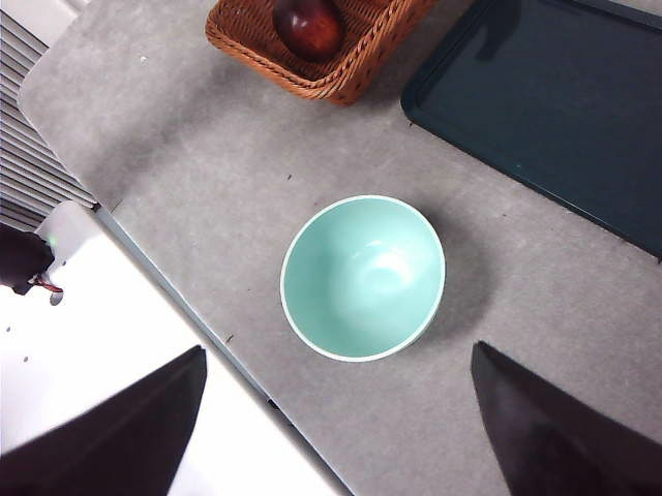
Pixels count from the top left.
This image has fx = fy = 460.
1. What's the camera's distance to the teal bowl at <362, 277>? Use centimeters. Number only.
37.5
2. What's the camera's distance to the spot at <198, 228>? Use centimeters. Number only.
46.1
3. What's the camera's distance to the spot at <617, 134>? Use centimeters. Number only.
33.7
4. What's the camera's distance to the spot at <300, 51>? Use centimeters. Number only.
44.4
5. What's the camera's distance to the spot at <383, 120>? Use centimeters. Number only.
42.2
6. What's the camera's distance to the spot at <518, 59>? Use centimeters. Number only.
38.7
